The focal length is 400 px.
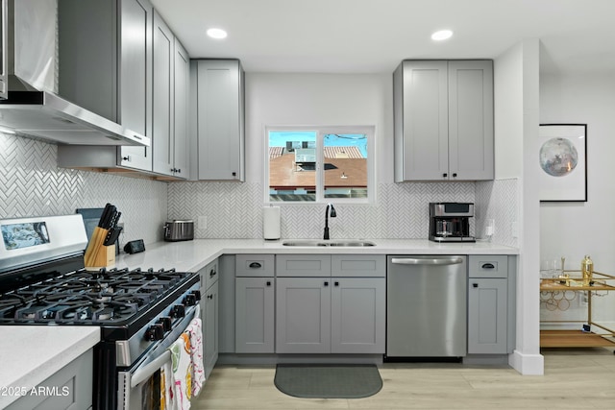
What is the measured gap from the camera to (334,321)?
3.04 meters

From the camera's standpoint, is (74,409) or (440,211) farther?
(440,211)

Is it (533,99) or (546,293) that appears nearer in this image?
(533,99)

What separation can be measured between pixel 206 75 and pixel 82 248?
6.12 feet

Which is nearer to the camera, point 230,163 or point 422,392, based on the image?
point 422,392

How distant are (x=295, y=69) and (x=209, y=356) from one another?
2492 mm

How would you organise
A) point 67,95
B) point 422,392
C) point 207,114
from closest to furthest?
point 67,95, point 422,392, point 207,114

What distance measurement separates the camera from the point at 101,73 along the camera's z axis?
6.53ft

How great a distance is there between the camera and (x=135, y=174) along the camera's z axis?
2691 millimetres

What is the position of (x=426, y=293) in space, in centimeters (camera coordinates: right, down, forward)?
(90, 67, 302)

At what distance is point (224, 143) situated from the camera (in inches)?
133

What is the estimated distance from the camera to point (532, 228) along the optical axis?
292cm

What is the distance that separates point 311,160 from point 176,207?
135 cm

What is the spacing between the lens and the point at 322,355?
3082 millimetres

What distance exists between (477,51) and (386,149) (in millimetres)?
1085

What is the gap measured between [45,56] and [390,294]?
258cm

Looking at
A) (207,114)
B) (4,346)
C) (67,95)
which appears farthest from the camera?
(207,114)

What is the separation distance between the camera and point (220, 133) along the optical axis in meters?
3.37

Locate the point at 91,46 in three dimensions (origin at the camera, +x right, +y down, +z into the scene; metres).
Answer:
(-1.08, -0.79, 1.99)

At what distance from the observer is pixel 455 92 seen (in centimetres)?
339

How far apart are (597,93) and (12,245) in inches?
181

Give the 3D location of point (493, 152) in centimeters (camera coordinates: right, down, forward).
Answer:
(158, -45, 338)

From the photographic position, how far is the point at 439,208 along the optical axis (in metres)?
3.42
